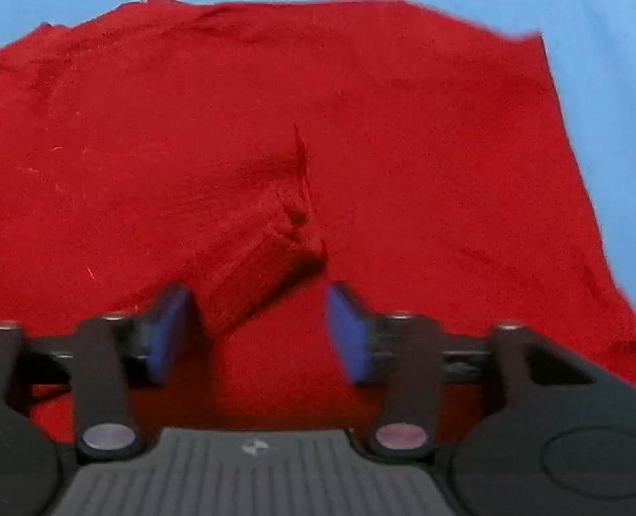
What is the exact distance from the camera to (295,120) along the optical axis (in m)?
0.179

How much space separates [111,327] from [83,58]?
7.59 inches

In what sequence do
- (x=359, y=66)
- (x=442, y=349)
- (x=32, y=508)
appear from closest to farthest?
(x=32, y=508), (x=442, y=349), (x=359, y=66)

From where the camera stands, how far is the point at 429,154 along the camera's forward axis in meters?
0.171

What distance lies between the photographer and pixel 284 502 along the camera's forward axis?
53mm

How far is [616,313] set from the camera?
139 millimetres

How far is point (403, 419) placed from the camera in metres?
0.068

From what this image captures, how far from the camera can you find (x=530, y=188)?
0.162 metres

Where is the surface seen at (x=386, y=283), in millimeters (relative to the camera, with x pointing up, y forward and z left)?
(-8, 152, -21)

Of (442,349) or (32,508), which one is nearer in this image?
(32,508)

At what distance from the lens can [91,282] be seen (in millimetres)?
154

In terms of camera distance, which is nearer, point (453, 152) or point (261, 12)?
point (453, 152)

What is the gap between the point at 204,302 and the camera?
14.6 centimetres

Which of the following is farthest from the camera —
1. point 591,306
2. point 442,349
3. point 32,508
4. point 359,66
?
point 359,66

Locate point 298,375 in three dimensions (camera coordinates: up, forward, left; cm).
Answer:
(-3.4, 14.1, 0.5)

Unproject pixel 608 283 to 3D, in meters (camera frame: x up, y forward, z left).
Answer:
(-0.011, 0.143, -0.095)

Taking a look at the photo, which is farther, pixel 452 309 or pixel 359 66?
pixel 359 66

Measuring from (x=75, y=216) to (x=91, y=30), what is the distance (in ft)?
0.452

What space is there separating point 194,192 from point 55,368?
0.094 meters

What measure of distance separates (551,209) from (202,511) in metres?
0.149

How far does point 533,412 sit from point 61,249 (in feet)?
0.509

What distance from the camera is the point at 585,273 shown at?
0.147 metres

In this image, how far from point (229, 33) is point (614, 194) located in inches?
7.72
